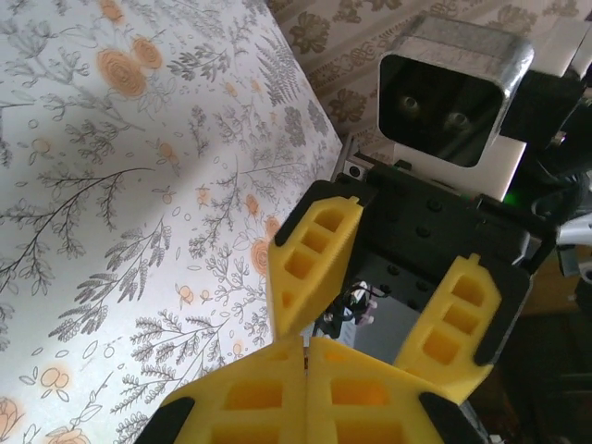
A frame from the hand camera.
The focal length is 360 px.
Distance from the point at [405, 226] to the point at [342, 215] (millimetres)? That's roughly 35 millimetres.
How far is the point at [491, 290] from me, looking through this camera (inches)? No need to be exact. 5 inches.
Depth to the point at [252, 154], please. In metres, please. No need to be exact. Depth: 0.40 metres.
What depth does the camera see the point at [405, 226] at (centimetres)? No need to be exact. The camera is 17 centimetres from the point at [405, 226].
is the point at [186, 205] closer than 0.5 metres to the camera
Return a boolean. true
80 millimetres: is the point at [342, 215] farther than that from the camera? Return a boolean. true
